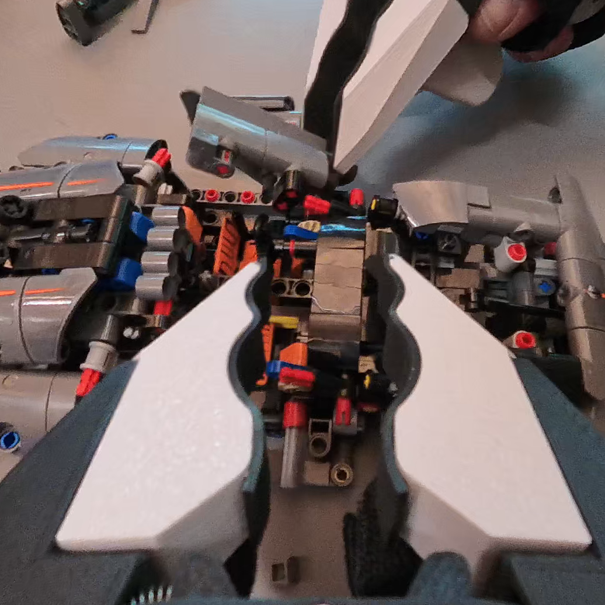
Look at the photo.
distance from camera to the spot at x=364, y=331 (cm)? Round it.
14 cm.
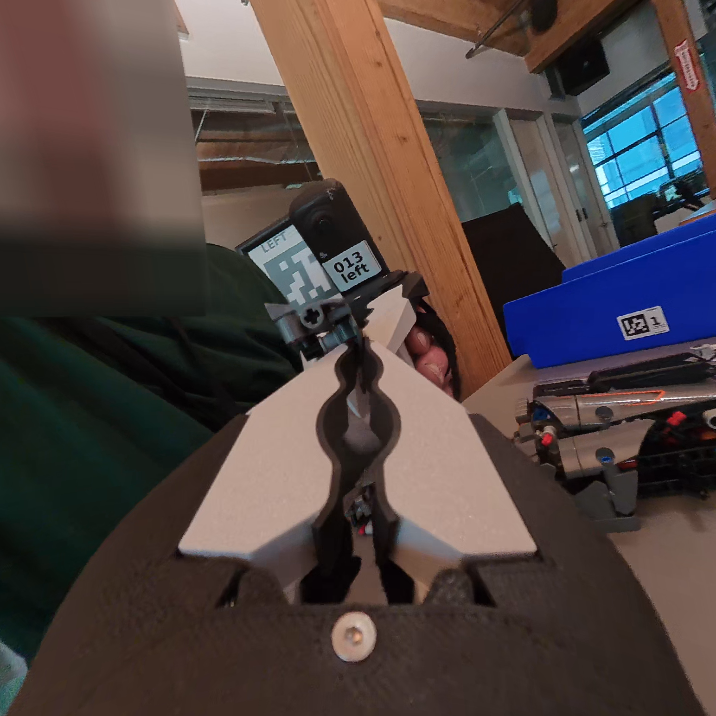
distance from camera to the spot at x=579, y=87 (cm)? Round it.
503 cm.
